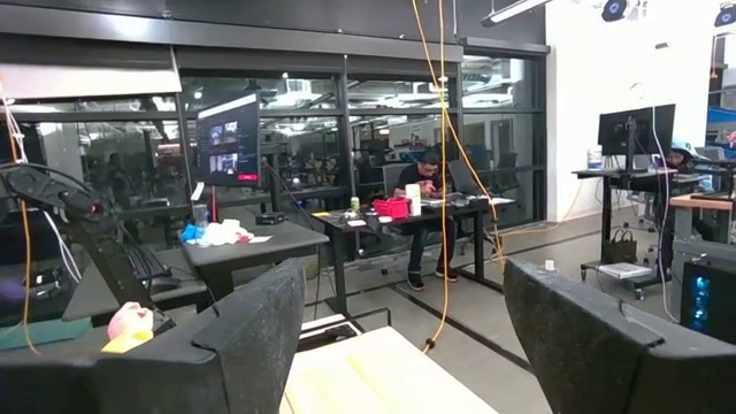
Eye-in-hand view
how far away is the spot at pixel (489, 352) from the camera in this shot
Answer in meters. I'd estimate 2.373 meters.
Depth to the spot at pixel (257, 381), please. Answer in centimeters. It's roughly 7.2 centimeters from the lens.
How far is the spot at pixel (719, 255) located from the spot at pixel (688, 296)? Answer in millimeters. Roughly 320 millimeters in a straight line.
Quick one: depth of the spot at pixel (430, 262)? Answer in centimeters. Close to 370.5 centimeters.
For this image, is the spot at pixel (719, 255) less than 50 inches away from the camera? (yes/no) No
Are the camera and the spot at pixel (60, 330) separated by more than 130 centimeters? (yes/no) Yes
